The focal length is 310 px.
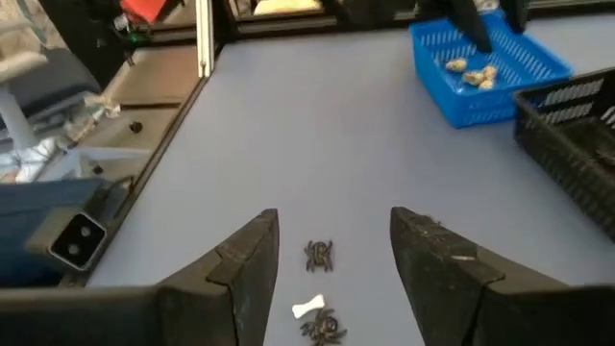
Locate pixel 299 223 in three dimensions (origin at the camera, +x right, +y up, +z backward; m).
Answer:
(-0.007, -0.050, -0.300)

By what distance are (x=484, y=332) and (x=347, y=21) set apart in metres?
0.540

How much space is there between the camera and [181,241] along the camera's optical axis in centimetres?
30.8

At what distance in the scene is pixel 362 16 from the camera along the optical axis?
0.246 meters

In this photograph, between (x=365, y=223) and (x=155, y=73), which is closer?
(x=365, y=223)

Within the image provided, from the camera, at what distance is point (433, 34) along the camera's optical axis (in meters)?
0.396

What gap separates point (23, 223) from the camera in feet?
1.001

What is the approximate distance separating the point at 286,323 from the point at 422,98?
30.3 cm

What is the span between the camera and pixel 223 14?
54.8cm

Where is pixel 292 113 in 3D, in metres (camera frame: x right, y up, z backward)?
(-0.019, 0.076, -0.413)

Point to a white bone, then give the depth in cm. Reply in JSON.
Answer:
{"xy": [307, 307], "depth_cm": 24.4}

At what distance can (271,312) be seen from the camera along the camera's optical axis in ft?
0.818

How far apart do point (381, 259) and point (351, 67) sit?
0.996 ft

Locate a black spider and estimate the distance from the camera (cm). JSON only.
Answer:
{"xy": [319, 252], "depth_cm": 27.4}

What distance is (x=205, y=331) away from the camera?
0.149 ft

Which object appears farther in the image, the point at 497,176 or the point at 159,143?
the point at 159,143

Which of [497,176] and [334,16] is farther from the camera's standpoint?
[334,16]

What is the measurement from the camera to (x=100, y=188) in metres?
0.322
